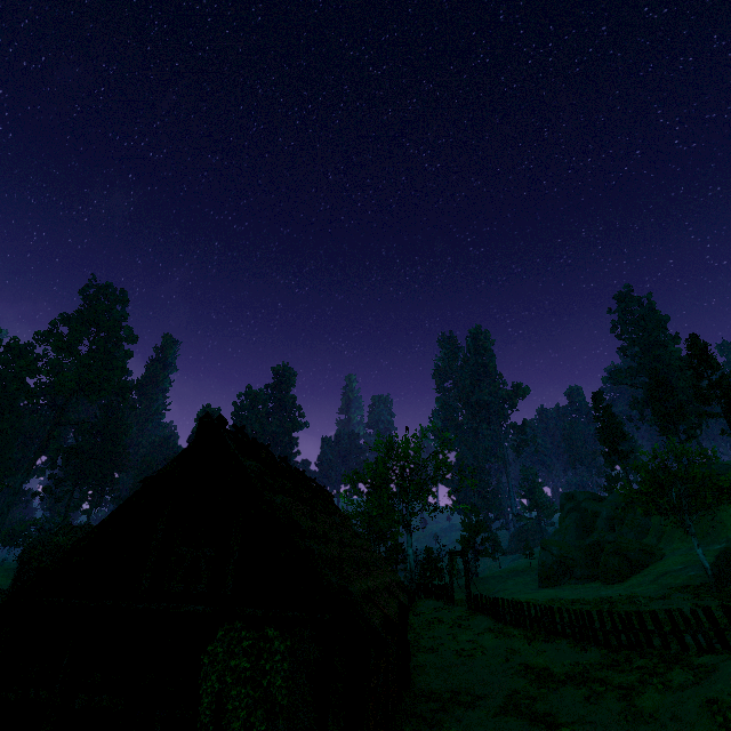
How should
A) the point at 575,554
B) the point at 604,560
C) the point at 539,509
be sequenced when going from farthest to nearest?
the point at 539,509 > the point at 575,554 > the point at 604,560

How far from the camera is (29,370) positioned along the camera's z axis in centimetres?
6975

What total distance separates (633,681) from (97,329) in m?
93.1

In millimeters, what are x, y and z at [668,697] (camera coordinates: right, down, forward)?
(8945, 9787, 10781)

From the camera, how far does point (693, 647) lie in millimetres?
13742

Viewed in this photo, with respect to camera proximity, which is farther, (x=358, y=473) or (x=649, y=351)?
(x=649, y=351)

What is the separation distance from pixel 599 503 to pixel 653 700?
166 ft

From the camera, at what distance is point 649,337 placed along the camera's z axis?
236ft

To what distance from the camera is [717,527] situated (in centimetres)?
3616

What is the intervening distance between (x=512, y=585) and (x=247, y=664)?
171 ft

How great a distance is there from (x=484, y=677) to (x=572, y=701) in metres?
4.16

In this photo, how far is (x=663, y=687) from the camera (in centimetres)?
1105

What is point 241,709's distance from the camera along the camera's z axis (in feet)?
22.6

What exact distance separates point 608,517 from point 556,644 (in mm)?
41940

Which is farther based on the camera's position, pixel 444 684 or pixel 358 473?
pixel 358 473

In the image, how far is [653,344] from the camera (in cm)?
7144

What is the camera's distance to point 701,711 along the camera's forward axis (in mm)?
9562

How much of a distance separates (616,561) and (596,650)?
2846 cm

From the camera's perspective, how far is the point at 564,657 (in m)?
15.3

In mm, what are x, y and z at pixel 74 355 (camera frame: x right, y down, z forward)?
(-54529, -1821, 68562)

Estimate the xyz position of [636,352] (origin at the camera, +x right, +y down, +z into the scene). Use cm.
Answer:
(5427, -263, 7312)

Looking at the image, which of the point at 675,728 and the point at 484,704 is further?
the point at 484,704

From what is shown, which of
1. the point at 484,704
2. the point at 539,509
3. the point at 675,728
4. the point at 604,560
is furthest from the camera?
the point at 539,509
